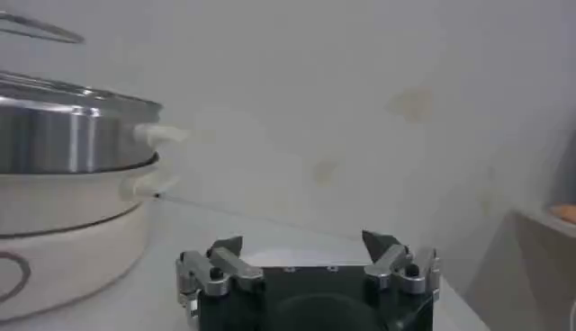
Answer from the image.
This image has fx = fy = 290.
| pixel (x=491, y=92) depth from viewpoint | 23.5 inches |
| pixel (x=96, y=293) depth from viewpoint | 13.2 inches |
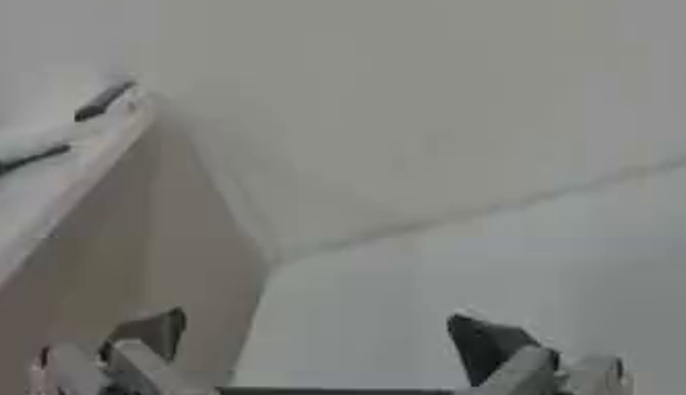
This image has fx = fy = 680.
| pixel (x=50, y=323) depth from viewpoint | 31.2 inches |
| pixel (x=418, y=44) depth from viewpoint | 24.8 inches |
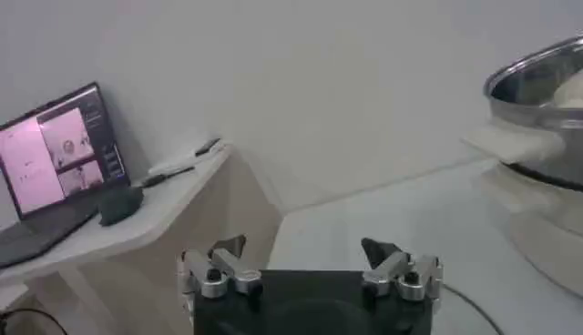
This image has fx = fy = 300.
| pixel (x=553, y=176) depth from viewpoint | 11.0 inches |
| pixel (x=532, y=310) depth from viewpoint | 12.9 inches |
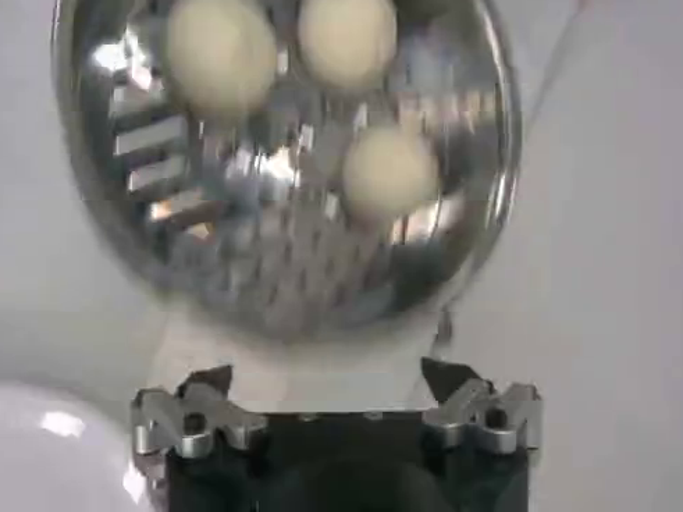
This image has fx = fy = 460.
| pixel (x=594, y=74) depth from viewpoint | 24.1 inches |
| pixel (x=374, y=277) depth from viewpoint | 13.3 inches |
